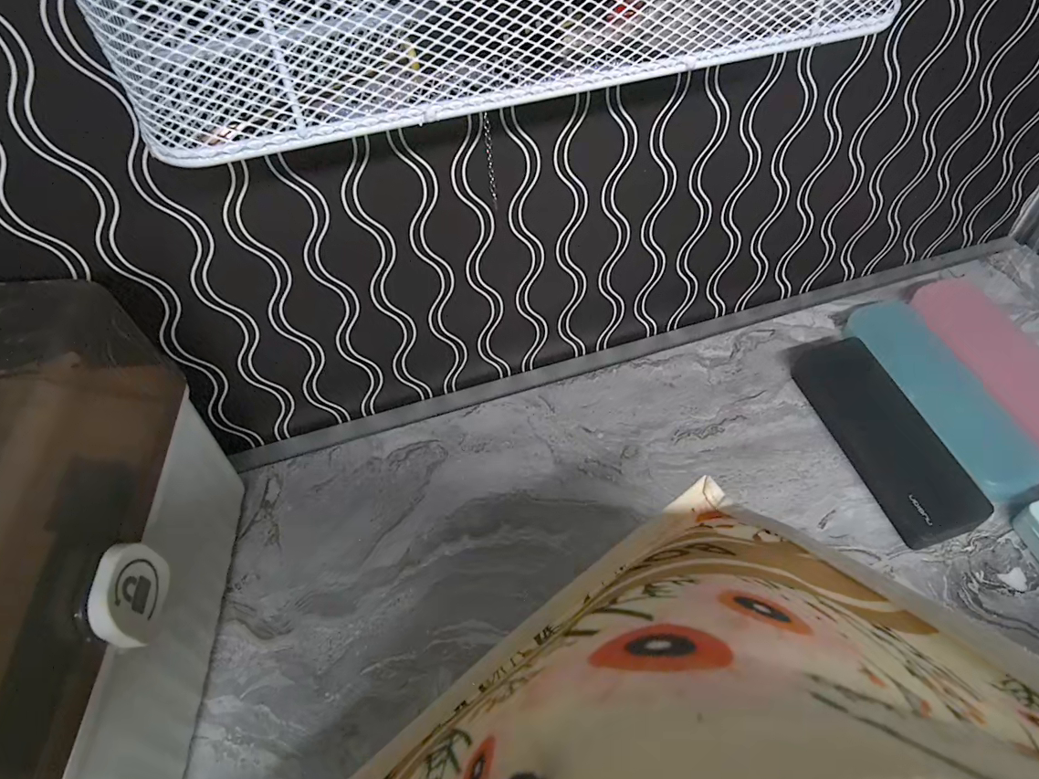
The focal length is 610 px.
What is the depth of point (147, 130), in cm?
26.0
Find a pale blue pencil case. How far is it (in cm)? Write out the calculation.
Position in the image: (960, 411)
Edges: (870, 305), (1030, 493)
Size in the image = √((1030 - 870)² + (493 - 305)²) = 247 px
True size ≈ 22.2 cm
Distance from the camera = focal length · true size / size in the image = 610 · 22.2 / 247 = 54.8 cm
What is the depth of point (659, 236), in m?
0.563
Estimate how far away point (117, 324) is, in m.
0.370
